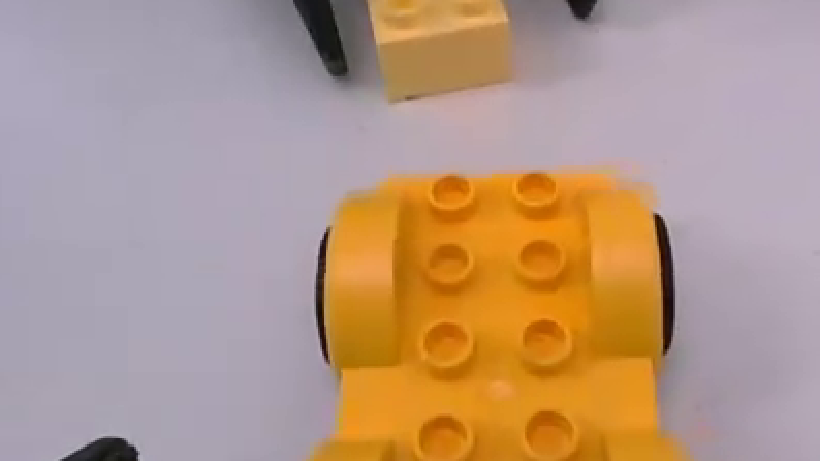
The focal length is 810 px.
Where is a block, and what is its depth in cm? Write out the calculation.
Pixel: (438, 19)
Endpoints: (374, 31), (502, 6)
Size in the image = √((502 − 374)² + (31 − 6)²) = 130 px
True size ≈ 3.1 cm
Depth = focal length × true size / size in the image = 810 × 3.1 / 130 = 19.3 cm
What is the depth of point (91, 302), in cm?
16.6
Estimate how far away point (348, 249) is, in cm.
13.5
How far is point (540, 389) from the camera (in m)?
0.129
